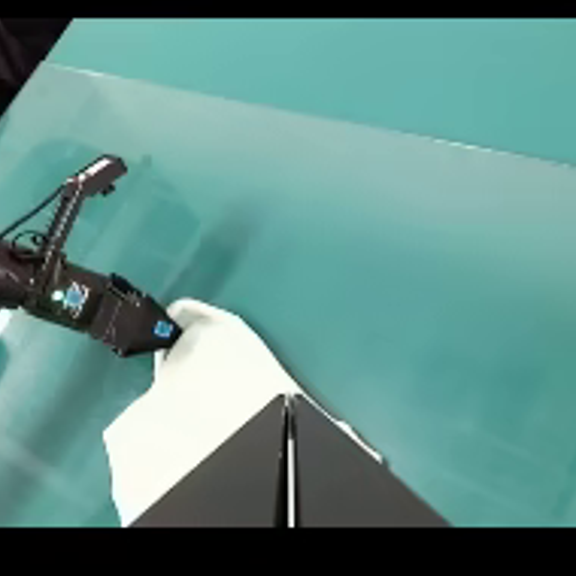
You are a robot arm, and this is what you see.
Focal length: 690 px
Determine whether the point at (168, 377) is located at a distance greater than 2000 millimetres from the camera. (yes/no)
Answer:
No.
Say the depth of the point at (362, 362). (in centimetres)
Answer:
65.0
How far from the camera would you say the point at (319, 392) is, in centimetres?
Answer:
64.9
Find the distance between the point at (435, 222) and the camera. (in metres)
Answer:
0.697
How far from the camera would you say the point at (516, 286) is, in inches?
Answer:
25.2
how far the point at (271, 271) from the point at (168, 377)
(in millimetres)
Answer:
154
